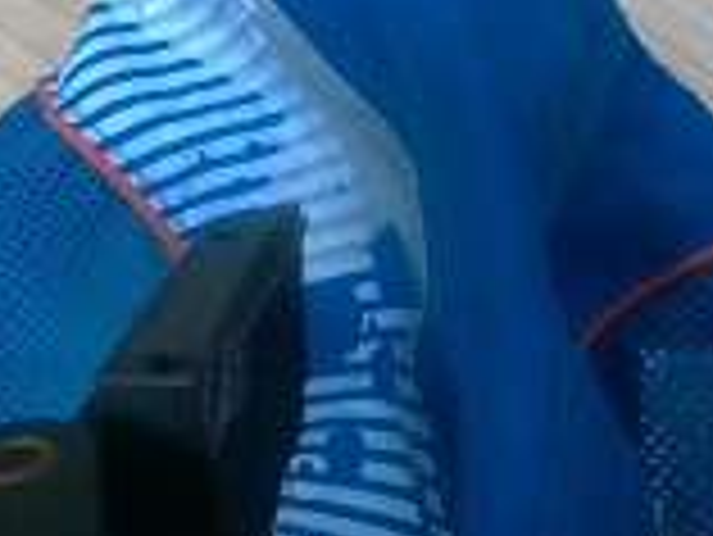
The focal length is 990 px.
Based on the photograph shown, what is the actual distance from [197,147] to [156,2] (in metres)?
0.02

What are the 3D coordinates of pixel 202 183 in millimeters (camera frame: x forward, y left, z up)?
(134, 20, 11)

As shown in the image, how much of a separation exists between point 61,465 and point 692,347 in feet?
0.26

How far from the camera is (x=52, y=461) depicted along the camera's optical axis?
70 mm

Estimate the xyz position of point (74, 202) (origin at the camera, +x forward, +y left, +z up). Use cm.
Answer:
(14.1, 3.9, 0.9)

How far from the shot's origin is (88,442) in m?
0.07

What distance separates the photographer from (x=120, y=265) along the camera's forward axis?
13.3 centimetres

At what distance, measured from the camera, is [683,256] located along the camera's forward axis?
0.13 meters

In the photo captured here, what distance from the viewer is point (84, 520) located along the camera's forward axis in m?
0.06

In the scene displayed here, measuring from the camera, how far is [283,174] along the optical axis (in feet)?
0.44

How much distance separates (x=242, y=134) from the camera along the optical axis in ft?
0.44

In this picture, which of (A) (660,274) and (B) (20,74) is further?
(B) (20,74)

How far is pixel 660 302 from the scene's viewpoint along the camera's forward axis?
12.6 cm

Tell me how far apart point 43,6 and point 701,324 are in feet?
0.45

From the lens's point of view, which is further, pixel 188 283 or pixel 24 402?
pixel 24 402

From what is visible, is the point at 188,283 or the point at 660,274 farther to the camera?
the point at 660,274

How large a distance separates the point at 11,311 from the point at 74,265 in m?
0.01
